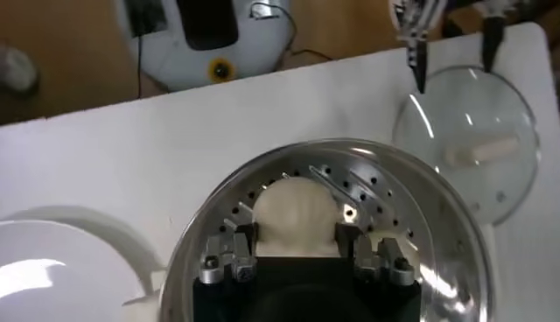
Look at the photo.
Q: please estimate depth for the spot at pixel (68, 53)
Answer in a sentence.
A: The range from the camera to the spot at pixel (68, 53) is 41.5 in.
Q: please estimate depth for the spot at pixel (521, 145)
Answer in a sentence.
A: The range from the camera to the spot at pixel (521, 145) is 19.3 in.
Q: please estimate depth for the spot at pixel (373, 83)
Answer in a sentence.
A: The range from the camera to the spot at pixel (373, 83) is 17.8 in.
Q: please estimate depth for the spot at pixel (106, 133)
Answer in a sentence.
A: The range from the camera to the spot at pixel (106, 133) is 15.5 in.
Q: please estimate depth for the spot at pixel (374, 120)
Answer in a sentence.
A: The range from the camera to the spot at pixel (374, 120) is 17.8 in.
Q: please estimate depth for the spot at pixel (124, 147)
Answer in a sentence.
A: The range from the camera to the spot at pixel (124, 147) is 15.7 in.
